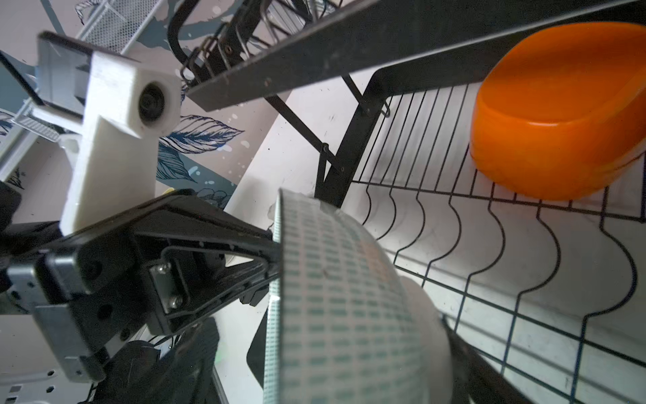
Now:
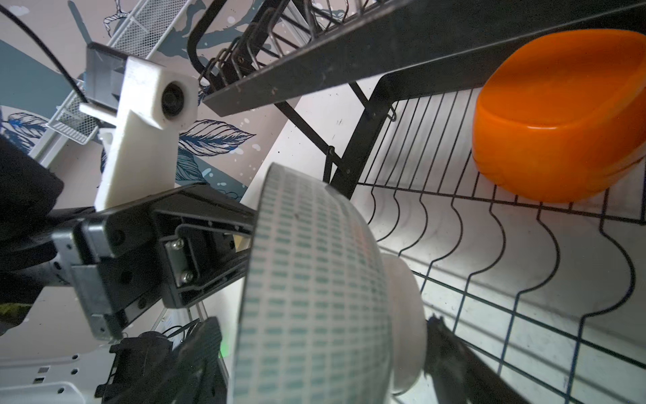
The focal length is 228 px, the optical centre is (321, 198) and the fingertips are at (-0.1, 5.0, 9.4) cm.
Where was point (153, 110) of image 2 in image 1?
[129, 117]
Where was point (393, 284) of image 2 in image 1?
[413, 304]
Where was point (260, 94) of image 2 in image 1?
[251, 86]
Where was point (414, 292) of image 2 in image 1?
[429, 307]
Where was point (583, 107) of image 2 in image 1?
[587, 103]
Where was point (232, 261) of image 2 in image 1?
[226, 279]
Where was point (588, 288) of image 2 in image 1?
[590, 287]
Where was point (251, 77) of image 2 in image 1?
[241, 66]
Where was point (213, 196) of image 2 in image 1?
[202, 210]
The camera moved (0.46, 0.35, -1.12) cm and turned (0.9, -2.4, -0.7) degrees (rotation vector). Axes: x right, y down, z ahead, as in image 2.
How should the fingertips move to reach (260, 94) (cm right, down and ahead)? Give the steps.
Same point in image 1: (251, 86)
Lens distortion: small
Without the rotation = (251, 86) rotated by (-0.9, 2.4, 0.7) degrees = (263, 91)
Shift in x = 263 − 260 = 3 px, too small to triangulate
Depth ≈ 12.6 cm
Right of the camera ≈ -3.4 cm
Down from the camera ≈ -5.4 cm
From the fingertips = (right, down, depth) − fingertips = (-3.4, -5.4, 12.6) − (-0.1, 5.0, 9.4) = (-3.3, -10.4, 3.2) cm
Would the fingertips close on that exact spot? no
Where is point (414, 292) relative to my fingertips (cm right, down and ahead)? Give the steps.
Same point in image 1: (429, 307)
Lens distortion: small
Without the rotation = (429, 307) rotated by (-0.9, 2.4, 0.7) degrees = (440, 315)
Shift in x = 440 − 414 = 26 px
Pixels from centre = 440 − 321 = 119 px
Depth = (focal length × move right − pixels from centre × move ahead) / shift = (228 × 0.46 − 119 × (-1.12)) / 26 = (104.88 − (-133.28)) / 26 = 238.16 / 26 = 9.2 cm
Right of the camera ≈ 3.7 cm
Down from the camera ≈ 3.6 cm
From the fingertips = (right, down, depth) − fingertips = (3.7, 3.6, 9.2) − (-0.1, 5.0, 9.4) = (3.8, -1.4, -0.2) cm
Would the fingertips close on that exact spot? maybe
